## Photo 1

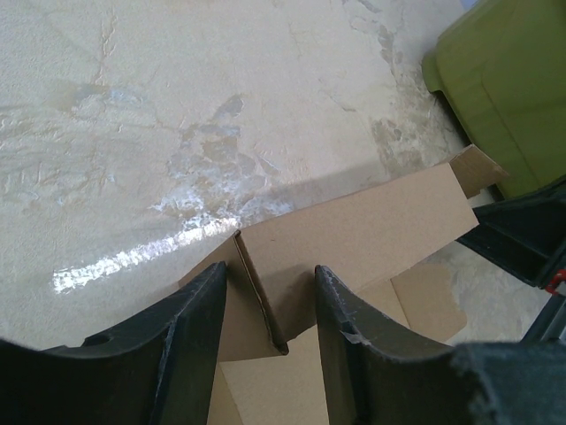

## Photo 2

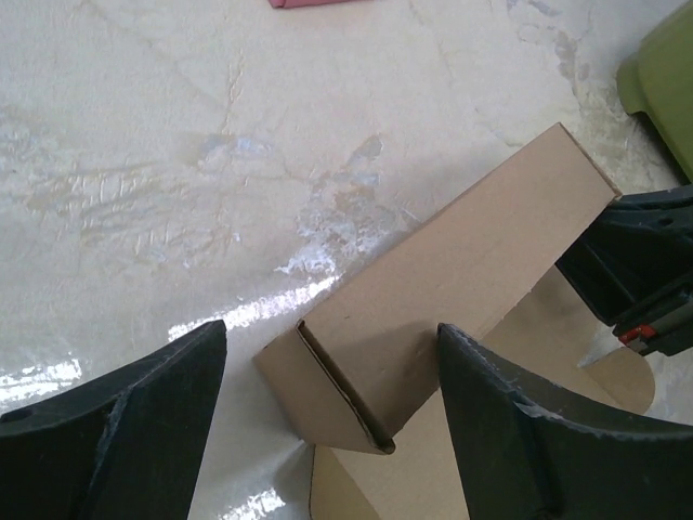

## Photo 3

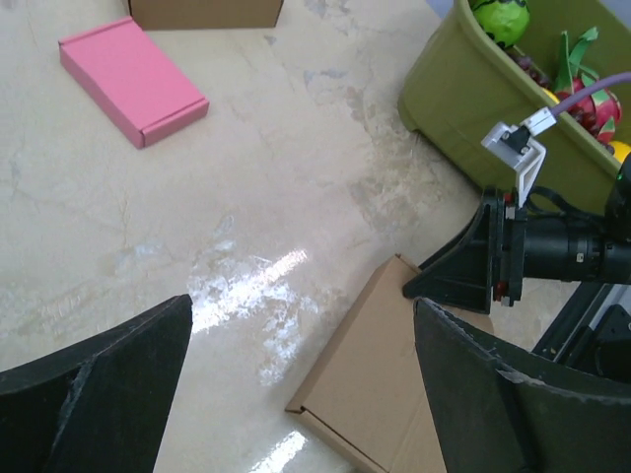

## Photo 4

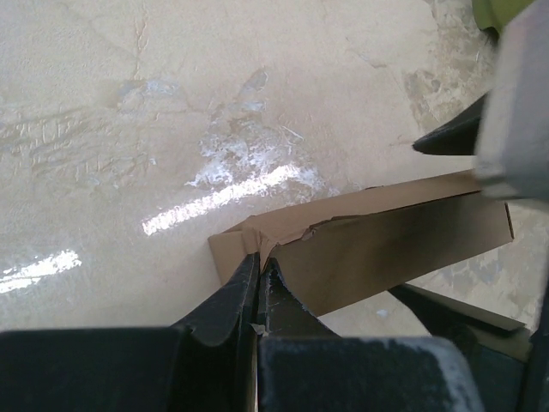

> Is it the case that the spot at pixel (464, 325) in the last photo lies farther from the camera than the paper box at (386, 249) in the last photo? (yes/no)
no
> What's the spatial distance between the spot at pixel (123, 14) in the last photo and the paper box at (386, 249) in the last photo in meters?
0.251 meters
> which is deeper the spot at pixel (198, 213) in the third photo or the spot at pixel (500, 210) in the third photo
the spot at pixel (198, 213) in the third photo
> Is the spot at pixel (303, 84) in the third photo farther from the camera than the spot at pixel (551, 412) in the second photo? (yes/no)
yes
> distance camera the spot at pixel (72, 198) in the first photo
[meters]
0.191 meters
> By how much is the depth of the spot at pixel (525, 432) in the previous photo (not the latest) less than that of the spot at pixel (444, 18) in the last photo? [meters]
0.302 meters
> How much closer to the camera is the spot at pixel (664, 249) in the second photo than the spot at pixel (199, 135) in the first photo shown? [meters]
0.043 meters
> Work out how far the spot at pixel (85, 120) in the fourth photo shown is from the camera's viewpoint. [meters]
0.227 meters
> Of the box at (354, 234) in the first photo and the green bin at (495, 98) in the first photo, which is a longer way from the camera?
the green bin
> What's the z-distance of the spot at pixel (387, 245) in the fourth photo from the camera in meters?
0.185 meters
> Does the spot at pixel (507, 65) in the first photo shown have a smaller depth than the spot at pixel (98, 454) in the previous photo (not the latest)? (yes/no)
no
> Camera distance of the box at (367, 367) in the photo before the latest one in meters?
0.335 meters
